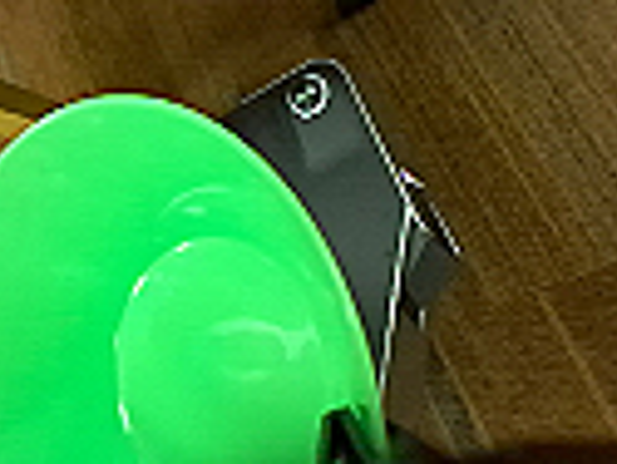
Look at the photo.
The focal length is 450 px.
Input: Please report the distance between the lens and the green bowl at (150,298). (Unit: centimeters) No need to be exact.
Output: It's about 18 cm away.
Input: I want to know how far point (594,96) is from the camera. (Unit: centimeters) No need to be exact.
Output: Estimated at 71 cm.
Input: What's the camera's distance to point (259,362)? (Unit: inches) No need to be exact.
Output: Looks like 6 in.
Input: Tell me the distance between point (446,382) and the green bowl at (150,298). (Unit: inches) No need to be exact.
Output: It's about 28 in.
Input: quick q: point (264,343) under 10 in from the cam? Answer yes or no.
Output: Yes
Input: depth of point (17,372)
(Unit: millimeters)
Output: It's 166 mm away.
